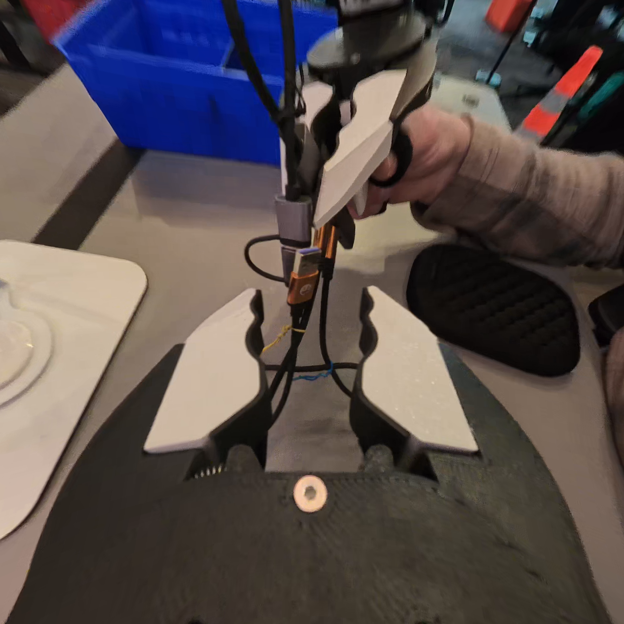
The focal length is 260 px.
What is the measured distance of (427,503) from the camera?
48 millimetres

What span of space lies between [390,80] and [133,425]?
193mm

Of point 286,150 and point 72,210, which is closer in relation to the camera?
point 286,150

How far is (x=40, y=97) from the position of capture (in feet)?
1.22

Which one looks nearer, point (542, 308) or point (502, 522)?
point (502, 522)

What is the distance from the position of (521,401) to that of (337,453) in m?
0.19

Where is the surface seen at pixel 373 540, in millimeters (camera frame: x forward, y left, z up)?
(43, -10, -38)

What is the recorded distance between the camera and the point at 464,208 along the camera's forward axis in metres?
0.27

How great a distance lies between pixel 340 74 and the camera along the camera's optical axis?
0.530ft

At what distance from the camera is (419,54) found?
0.15 metres

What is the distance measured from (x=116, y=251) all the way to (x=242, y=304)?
9.81 inches

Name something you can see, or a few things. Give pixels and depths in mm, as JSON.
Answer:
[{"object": "blue bin", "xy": [175, 84], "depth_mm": 274}, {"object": "orange plug", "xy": [303, 286], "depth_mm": 134}, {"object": "grey table", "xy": [189, 202], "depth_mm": 317}, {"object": "hub", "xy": [309, 158], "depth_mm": 119}, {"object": "grey plug", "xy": [293, 219], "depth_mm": 122}]

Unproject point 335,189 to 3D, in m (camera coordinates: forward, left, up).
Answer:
(0.125, -0.011, 0.058)

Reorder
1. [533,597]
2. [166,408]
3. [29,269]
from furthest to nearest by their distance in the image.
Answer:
[29,269], [166,408], [533,597]

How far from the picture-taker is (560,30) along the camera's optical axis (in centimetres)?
181.3

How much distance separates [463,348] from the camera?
0.27 m

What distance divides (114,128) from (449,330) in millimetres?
459

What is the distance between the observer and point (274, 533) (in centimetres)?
4.4
